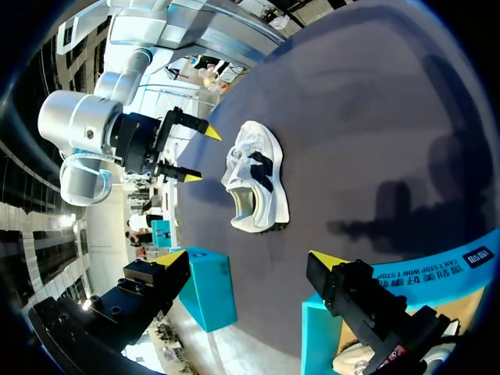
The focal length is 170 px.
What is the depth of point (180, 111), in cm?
23.5
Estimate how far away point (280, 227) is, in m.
0.384
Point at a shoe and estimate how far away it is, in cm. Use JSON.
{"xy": [251, 179], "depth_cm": 33.8}
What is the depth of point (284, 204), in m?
0.367
